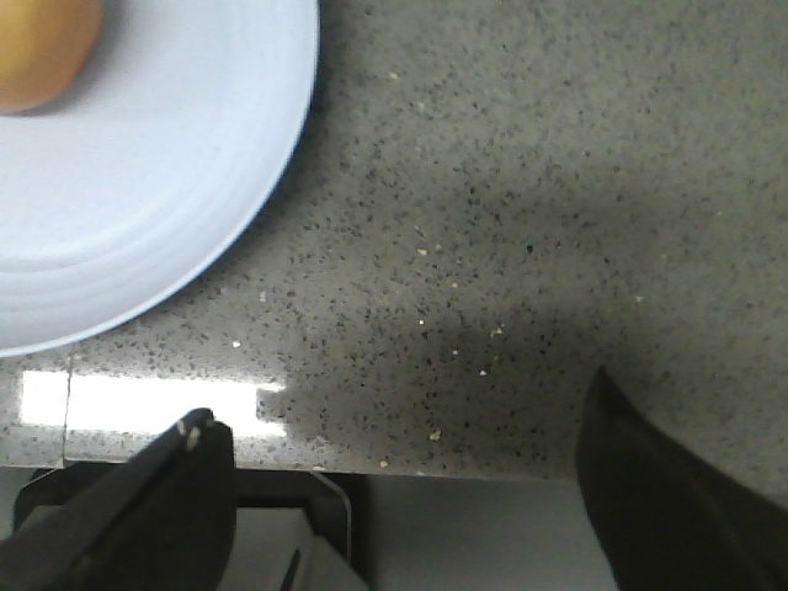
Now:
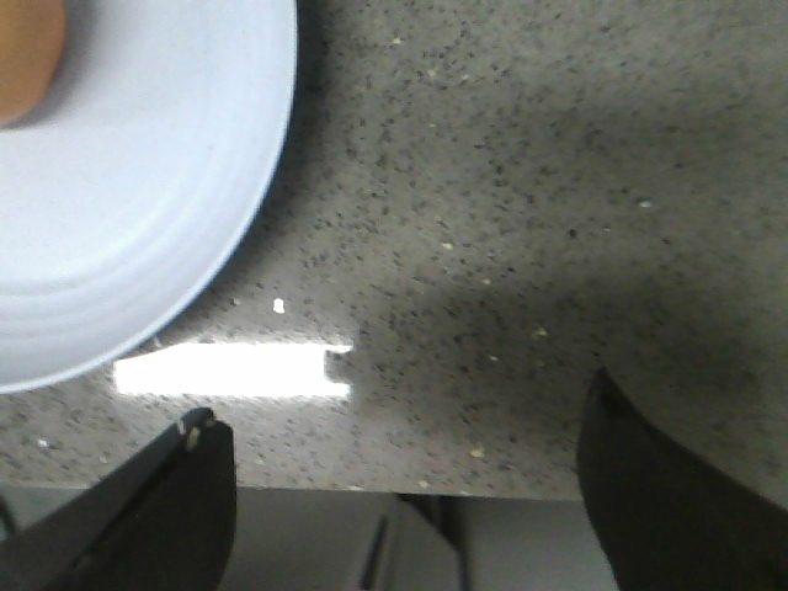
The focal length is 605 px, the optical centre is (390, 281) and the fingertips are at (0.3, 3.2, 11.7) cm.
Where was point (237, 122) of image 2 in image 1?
[245, 129]
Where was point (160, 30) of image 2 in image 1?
[182, 44]
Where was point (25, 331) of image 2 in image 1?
[5, 306]
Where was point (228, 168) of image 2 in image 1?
[232, 168]
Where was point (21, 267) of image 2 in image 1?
[12, 245]
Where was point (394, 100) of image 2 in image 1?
[386, 124]
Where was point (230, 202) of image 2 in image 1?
[233, 198]
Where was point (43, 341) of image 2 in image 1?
[26, 315]
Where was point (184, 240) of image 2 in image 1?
[181, 230]
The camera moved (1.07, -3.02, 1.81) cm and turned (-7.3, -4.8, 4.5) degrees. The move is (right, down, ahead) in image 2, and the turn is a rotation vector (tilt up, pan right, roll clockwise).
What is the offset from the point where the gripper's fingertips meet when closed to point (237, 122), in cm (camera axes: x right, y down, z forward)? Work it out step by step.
Same point in image 1: (245, 129)
Lens distortion: small
With the camera's turn undone = (245, 129) rotated by (7.3, 4.8, -4.5) degrees = (278, 58)
Shift in y = 58 - 122 = -64 px
Pixels from centre = 58 - 281 = -223 px
Depth = (focal length · move down - pixels from centre · move ahead) / shift = (605 · (-3.02) - (-223) · 1.81) / (-64) = (-1827.1 - (-403.63)) / (-64) = -1423.47 / (-64) = 22.2 cm
Right of the camera = (x - centre x) · depth / focal length = (237 - 390) · 22.2 / 605 = -5.6 cm
Down from the camera = (y - centre y) · depth / focal length = (122 - 281) · 22.2 / 605 = -5.8 cm
Offset = (right, down, depth) - fingertips = (-5.6, -5.8, 22.2) - (0.3, 3.2, 11.7) = (-5.9, -9.0, 10.5) cm
Is that point where the fingertips would close? no
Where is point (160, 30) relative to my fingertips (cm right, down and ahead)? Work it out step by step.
Same point in image 1: (182, 44)
Lens distortion: small
With the camera's turn undone = (182, 44) rotated by (7.3, 4.8, -4.5) degrees = (206, -26)
Shift in y = -26 - 30 = -56 px
Pixels from centre = -26 - 281 = -307 px
Depth = (focal length · move down - pixels from centre · move ahead) / shift = (605 · (-3.02) - (-307) · 1.81) / (-56) = (-1827.1 - (-555.67)) / (-56) = -1271.43 / (-56) = 22.7 cm
Right of the camera ≈ -8.5 cm
Down from the camera ≈ -9.3 cm
Offset = (right, down, depth) - fingertips = (-8.5, -9.3, 22.7) - (0.3, 3.2, 11.7) = (-8.8, -12.5, 11.0) cm
Is that point where the fingertips would close? no
